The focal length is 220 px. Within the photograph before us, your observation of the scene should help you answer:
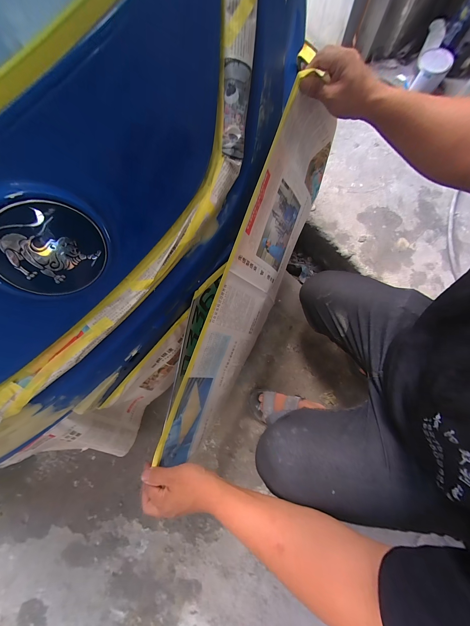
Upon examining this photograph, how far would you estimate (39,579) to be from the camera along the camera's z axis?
2.234 ft

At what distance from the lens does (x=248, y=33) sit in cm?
27.0

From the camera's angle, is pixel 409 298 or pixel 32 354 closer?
pixel 32 354

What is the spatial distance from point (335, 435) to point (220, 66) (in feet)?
1.74

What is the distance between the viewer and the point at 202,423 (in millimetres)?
424

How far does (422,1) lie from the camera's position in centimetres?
102.3

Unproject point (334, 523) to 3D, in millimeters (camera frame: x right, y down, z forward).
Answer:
(130, 275, 288)

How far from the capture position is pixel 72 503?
2.336 ft

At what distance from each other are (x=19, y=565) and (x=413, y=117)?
1.49 meters

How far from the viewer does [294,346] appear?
804 mm

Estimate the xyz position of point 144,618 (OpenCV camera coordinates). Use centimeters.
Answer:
(-26.7, 90.1, 64.8)

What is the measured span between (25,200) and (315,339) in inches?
31.63

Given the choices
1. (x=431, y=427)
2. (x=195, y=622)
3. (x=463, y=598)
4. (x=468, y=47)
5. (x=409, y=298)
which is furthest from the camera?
(x=468, y=47)

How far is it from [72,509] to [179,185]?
1.02 m

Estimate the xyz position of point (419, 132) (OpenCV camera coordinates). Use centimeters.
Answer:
(28.8, -28.1, 34.3)

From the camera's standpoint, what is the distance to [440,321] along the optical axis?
0.898ft

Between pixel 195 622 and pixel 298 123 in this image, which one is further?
pixel 195 622

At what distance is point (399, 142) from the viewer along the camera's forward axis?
354mm

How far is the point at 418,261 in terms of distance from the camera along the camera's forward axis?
0.89 m

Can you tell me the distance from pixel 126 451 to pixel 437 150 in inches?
37.00

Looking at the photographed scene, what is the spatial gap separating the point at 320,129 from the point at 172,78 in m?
0.30

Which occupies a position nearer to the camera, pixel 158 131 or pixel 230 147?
pixel 230 147

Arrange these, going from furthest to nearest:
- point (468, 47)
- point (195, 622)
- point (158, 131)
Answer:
point (468, 47)
point (195, 622)
point (158, 131)
